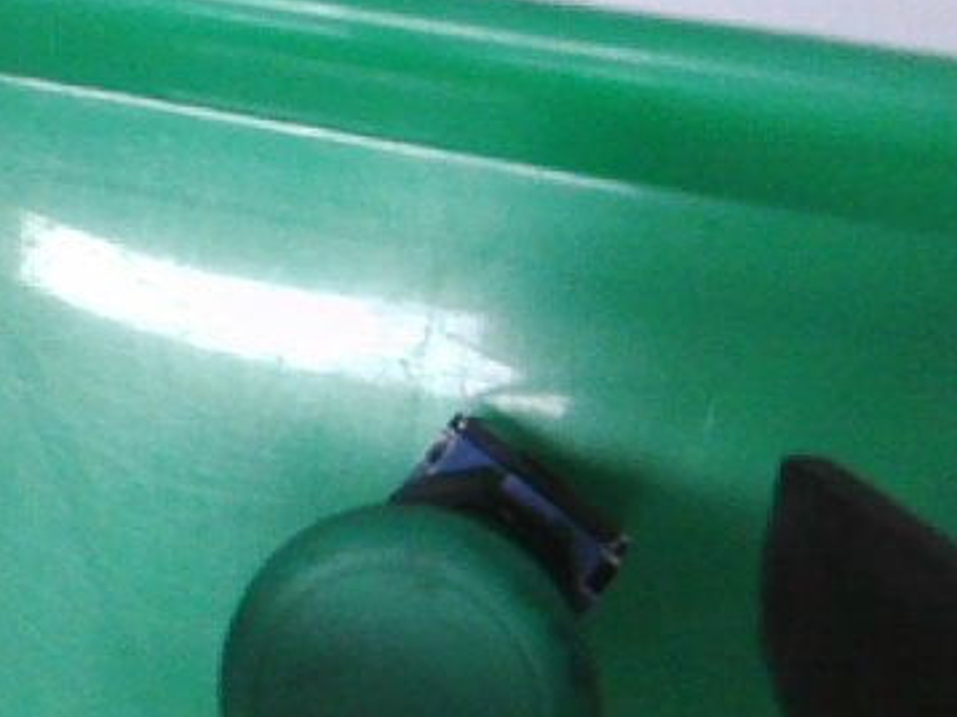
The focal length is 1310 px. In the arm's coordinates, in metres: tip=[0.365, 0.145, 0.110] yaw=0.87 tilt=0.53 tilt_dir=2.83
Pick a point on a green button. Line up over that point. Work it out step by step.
Green button: pixel (410, 678)
Where the gripper would land: (375, 558)
Offset right in the picture ≈ 0.003 m
Offset up in the picture ≈ -0.011 m
Picture right, in the arm's axes = (cos(yaw), sin(yaw)) = (cos(0.87), sin(0.87)) = (0.645, 0.764)
Picture up, in the arm's axes = (-sin(yaw), cos(yaw)) = (-0.764, 0.645)
Move = offset right × picture right + offset up × picture up = 0.003 × (0.645, 0.764) + (-0.011) × (-0.764, 0.645) = (0.010, -0.005) m
New position = tip + move = (0.365, 0.145) + (0.010, -0.005) = (0.375, 0.140) m
Length of the move = √(0.010² + (-0.005)²) = 0.011 m
Lined up to begin with (within 0.02 m)? 0.011 < 0.02, so yes
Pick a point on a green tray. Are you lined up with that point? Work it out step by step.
Green tray: pixel (696, 250)
Where the gripper would land: (375, 558)
Offset right in the picture ≈ 0.036 m
Offset up in the picture ≈ 0.037 m
Picture right, in the arm's axes = (cos(yaw), sin(yaw)) = (cos(0.87), sin(0.87)) = (0.645, 0.764)
Picture up, in the arm's axes = (-sin(yaw), cos(yaw)) = (-0.764, 0.645)
Move = offset right × picture right + offset up × picture up = 0.036 × (0.645, 0.764) + 0.037 × (-0.764, 0.645) = (-0.005, 0.051) m
New position = tip + move = (0.365, 0.145) + (-0.005, 0.051) = (0.360, 0.196) m
Length of the move = √((-0.005)² + 0.051²) = 0.051 m
Lined up (within 0.02 m)? 0.051 ≥ 0.02, so no
